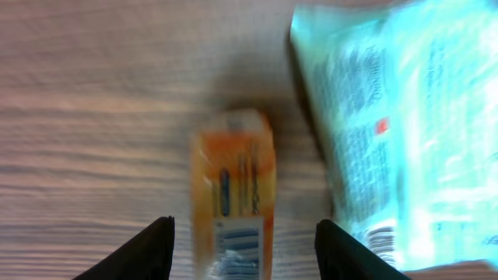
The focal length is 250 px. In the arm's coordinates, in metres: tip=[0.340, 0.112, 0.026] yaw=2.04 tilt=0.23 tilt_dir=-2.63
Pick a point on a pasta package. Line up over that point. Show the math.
Pasta package: pixel (234, 173)
Going straight down, the gripper lands at: (246, 231)
Gap right in the picture ≈ -0.004 m
Gap up in the picture ≈ 0.026 m
Picture right, in the arm's axes = (cos(yaw), sin(yaw)) = (cos(2.04), sin(2.04)) = (-0.452, 0.892)
Picture up, in the arm's axes = (-sin(yaw), cos(yaw)) = (-0.892, -0.452)
Move = gap right × picture right + gap up × picture up = -0.004 × (-0.452, 0.892) + 0.026 × (-0.892, -0.452) = (-0.021, -0.015) m
New position = tip + move = (0.340, 0.112) + (-0.021, -0.015) = (0.319, 0.097) m
Distance to move = √((-0.021)² + (-0.015)²) = 0.026 m
Lined up before moving (within 0.02 m)? 0.026 ≥ 0.02, so no
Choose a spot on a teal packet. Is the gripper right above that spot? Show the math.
Teal packet: pixel (400, 75)
Going straight down, the gripper lands at: (246, 231)
Gap right in the picture ≈ 0.055 m
Gap up in the picture ≈ 0.058 m
Picture right, in the arm's axes = (cos(yaw), sin(yaw)) = (cos(2.04), sin(2.04)) = (-0.452, 0.892)
Picture up, in the arm's axes = (-sin(yaw), cos(yaw)) = (-0.892, -0.452)
Move = gap right × picture right + gap up × picture up = 0.055 × (-0.452, 0.892) + 0.058 × (-0.892, -0.452) = (-0.077, 0.023) m
New position = tip + move = (0.340, 0.112) + (-0.077, 0.023) = (0.263, 0.135) m
Distance to move = √((-0.077)² + 0.023²) = 0.080 m
Lined up (within 0.02 m)? 0.080 ≥ 0.02, so no
